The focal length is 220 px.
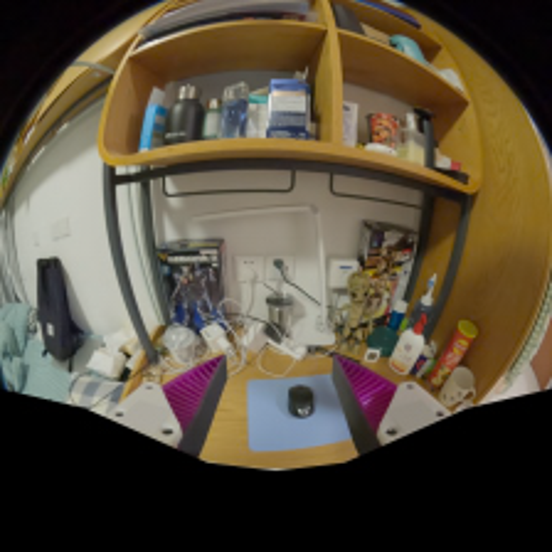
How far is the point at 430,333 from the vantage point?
1.897 ft

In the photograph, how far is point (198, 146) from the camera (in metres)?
0.27

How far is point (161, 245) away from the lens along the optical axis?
1.869 ft

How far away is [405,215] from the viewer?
0.62 meters

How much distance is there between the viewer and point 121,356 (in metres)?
0.60

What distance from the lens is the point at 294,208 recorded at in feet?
1.71

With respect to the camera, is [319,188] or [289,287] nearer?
[319,188]

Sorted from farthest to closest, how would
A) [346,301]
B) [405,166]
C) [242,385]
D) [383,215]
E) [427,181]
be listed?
[346,301]
[383,215]
[242,385]
[427,181]
[405,166]

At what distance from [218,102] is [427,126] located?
1.600ft

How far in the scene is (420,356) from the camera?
1.760 feet

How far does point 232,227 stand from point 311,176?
272 mm

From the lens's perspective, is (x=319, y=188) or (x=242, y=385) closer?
(x=242, y=385)

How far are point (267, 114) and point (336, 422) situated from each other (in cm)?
66.1

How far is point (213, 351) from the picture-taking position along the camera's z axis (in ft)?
2.02

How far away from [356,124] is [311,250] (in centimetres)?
40.3

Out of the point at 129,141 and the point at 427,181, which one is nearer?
the point at 129,141

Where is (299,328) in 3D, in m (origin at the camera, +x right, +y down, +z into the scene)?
(0.076, 0.179, 0.702)

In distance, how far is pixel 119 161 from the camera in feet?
0.84

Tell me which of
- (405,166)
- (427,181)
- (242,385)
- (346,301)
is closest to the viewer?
(405,166)

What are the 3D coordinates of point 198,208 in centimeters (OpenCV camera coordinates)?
(-22.7, -19.5, 57.9)

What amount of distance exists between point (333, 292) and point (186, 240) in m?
0.51

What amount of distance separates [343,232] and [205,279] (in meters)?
0.43

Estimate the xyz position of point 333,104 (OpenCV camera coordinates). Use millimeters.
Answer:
(91, -269, 250)
